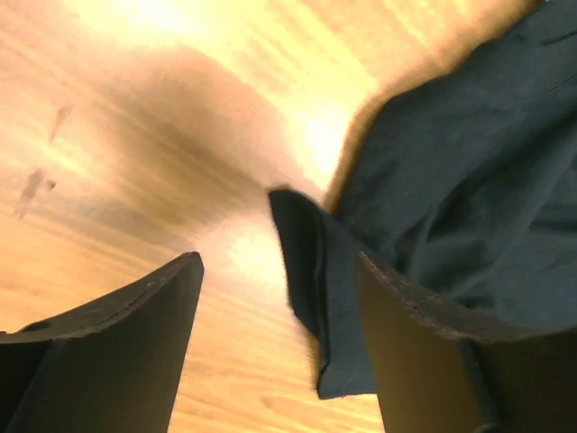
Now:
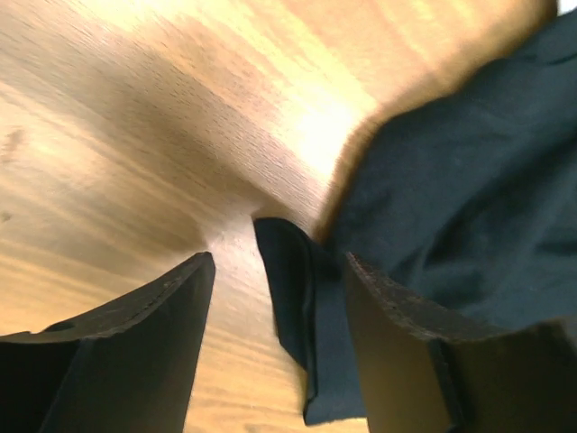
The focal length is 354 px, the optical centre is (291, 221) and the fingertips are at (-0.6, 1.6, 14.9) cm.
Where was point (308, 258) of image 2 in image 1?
[319, 228]
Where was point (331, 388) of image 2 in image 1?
[343, 358]
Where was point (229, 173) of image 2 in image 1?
[246, 148]
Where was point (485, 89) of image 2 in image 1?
[478, 68]
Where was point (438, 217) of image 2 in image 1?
[439, 191]
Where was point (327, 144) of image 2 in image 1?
[334, 121]
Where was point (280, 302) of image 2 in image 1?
[294, 272]
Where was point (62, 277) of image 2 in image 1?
[99, 242]
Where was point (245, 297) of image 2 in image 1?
[260, 265]
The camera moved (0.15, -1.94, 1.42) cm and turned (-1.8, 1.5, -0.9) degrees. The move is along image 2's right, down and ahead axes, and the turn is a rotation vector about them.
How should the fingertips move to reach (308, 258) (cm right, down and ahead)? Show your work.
Match in image 1: (319, 228)
Lens distortion: small
Corrected for the turn = (319, 228) rotated by (1.8, -1.5, 0.9) degrees = (310, 217)
Disparity in y = 217 - 258 = -41 px
Pixels from centre = 217 - 221 = -4 px
Depth = (focal length * move down - pixels from centre * move ahead) / disparity = (354 * (-1.94) - (-4) * 1.42) / (-41) = (-686.76 - (-5.68)) / (-41) = -681.08 / (-41) = 16.6 cm
Right of the camera = (x - centre x) * depth / focal length = (308 - 291) * 16.6 / 354 = 0.8 cm
Down from the camera = (y - centre y) * depth / focal length = (258 - 221) * 16.6 / 354 = 1.7 cm
From the fingertips = (right, down, depth) - fingertips = (0.8, 1.7, 16.6) - (-0.6, 1.6, 14.9) = (1.4, 0.1, 1.7) cm
Between the fingers? maybe
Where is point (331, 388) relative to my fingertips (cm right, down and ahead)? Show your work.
Match in image 1: (343, 358)
Lens distortion: small
Corrected for the turn = (343, 358) rotated by (1.8, -1.5, 0.9) degrees = (331, 346)
Disparity in y = 346 - 388 = -42 px
Pixels from centre = 346 - 221 = 125 px
Depth = (focal length * move down - pixels from centre * move ahead) / disparity = (354 * (-1.94) - 125 * 1.42) / (-42) = (-686.76 - 177.5) / (-42) = -864.26 / (-42) = 20.6 cm
Right of the camera = (x - centre x) * depth / focal length = (331 - 291) * 20.6 / 354 = 2.3 cm
Down from the camera = (y - centre y) * depth / focal length = (388 - 221) * 20.6 / 354 = 9.7 cm
From the fingertips = (right, down, depth) - fingertips = (2.3, 9.7, 20.6) - (-0.6, 1.6, 14.9) = (2.9, 8.1, 5.7) cm
Between the fingers? no
